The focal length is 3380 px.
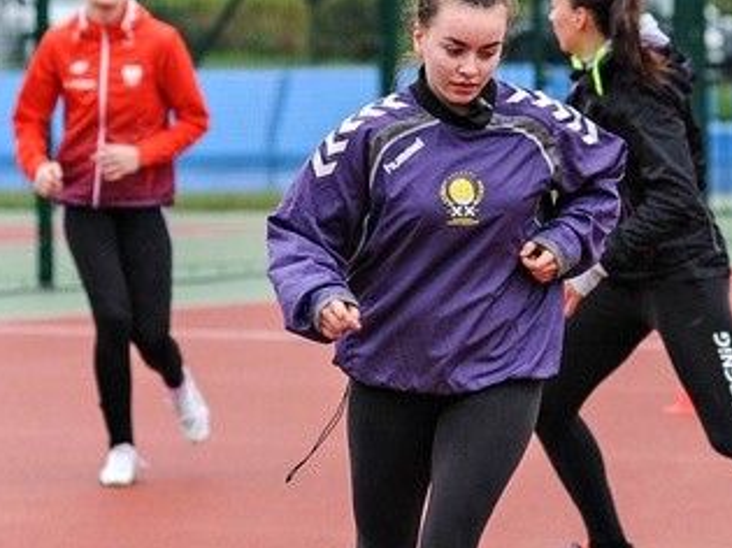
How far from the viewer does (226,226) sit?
28.8 m

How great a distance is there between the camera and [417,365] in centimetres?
724

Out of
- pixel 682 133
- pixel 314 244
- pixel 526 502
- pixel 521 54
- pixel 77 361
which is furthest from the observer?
pixel 521 54

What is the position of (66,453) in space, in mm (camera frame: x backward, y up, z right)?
(-13413, -713, -1186)

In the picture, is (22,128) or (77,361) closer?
(22,128)

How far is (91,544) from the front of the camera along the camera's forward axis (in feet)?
36.2

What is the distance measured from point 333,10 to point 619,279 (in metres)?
21.7

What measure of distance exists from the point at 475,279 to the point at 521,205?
0.62ft

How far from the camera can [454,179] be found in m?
7.19

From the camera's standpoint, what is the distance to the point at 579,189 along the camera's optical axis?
24.4 feet

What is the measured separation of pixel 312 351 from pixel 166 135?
5.27m

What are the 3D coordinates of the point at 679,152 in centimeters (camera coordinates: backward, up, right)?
(-946, 34, 88)

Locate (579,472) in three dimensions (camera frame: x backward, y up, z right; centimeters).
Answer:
(-979, -58, 62)

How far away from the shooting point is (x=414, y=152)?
7.20 meters

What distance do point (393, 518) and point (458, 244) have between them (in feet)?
2.08

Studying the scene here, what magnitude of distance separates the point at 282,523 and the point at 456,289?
429 cm

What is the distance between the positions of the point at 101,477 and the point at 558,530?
80.7 inches

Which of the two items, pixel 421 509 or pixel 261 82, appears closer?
pixel 421 509

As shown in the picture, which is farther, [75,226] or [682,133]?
[75,226]

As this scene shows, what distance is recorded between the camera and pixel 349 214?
7225 millimetres

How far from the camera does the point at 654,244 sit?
31.2 ft

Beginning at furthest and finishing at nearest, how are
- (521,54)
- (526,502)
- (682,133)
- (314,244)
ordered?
(521,54)
(526,502)
(682,133)
(314,244)

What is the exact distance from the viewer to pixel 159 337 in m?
12.5
